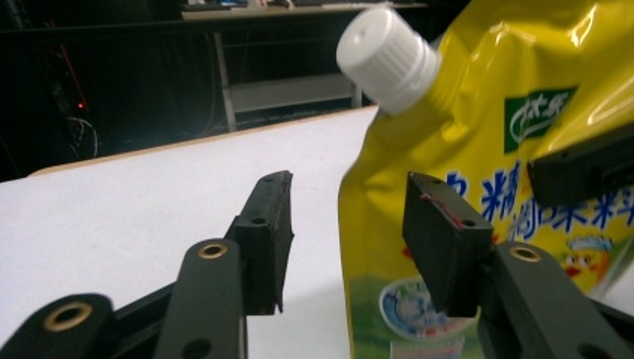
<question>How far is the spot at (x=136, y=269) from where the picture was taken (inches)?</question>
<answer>From the viewpoint of this photo, the spot at (x=136, y=269) is 10.6 inches away.</answer>
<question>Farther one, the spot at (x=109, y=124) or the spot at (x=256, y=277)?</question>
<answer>Comparing how far the spot at (x=109, y=124) and the spot at (x=256, y=277) are from the camera, the farther is the spot at (x=109, y=124).</answer>
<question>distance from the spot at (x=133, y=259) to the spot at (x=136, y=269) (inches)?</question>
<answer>Straight-line distance, the spot at (x=133, y=259) to the spot at (x=136, y=269): 0.6 inches.</answer>
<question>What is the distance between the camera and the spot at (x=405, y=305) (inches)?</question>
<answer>The distance from the camera to the spot at (x=405, y=305) comes out to 5.2 inches.</answer>
